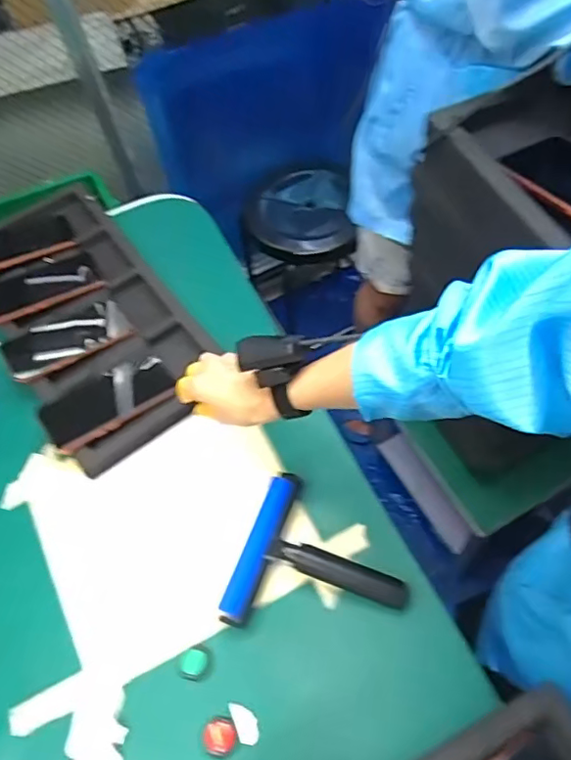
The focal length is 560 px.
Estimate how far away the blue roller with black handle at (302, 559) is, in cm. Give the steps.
Opposite edges: (219, 602), (409, 602)
True size ≈ 20.2 cm
Size in pixels = 409 - 219 = 190 px
Distance = focal length * true size / size in pixels = 560 * 20.2 / 190 = 59.5 cm
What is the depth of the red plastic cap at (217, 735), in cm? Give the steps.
Opposite edges: (220, 717), (220, 758)
True size ≈ 3.9 cm
Size in pixels = 758 - 717 = 41 px
Distance = focal length * true size / size in pixels = 560 * 3.9 / 41 = 53.3 cm
